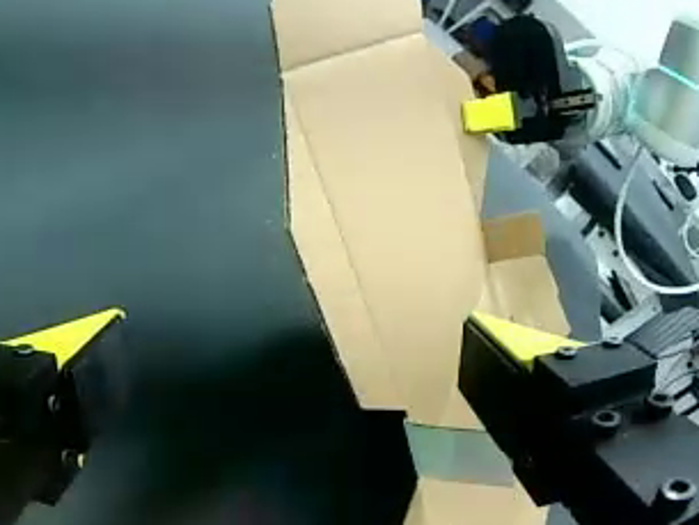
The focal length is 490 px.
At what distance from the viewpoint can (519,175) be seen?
0.733m

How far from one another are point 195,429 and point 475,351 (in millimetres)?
161

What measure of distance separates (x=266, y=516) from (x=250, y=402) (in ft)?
0.203

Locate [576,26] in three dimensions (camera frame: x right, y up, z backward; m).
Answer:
(2.251, 2.100, -3.875)

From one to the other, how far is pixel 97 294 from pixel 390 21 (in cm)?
21.3

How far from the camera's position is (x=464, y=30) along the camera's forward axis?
399.1 cm

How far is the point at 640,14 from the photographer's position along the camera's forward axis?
359.6 centimetres

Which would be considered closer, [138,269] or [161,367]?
[161,367]

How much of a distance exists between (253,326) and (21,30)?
0.902 ft

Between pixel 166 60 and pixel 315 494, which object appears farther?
pixel 166 60

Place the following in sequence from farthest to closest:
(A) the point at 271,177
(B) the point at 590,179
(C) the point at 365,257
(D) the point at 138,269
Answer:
(B) the point at 590,179 → (A) the point at 271,177 → (D) the point at 138,269 → (C) the point at 365,257

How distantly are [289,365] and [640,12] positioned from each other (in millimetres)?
4946

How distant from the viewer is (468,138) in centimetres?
32.4

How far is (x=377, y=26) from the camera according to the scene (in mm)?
231

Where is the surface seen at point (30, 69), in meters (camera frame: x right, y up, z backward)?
(-0.218, 0.121, -0.259)

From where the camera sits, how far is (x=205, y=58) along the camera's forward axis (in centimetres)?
39.8

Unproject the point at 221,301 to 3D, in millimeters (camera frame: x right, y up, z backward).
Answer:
(-71, -24, -267)

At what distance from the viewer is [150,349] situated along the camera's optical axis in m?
0.223

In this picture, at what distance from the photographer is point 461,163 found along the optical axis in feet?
0.949

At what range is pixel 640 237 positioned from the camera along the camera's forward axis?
1241 mm

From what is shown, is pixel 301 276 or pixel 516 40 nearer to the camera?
pixel 301 276

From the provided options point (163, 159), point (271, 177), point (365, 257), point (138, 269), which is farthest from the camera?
point (271, 177)

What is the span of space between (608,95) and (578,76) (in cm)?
6.4
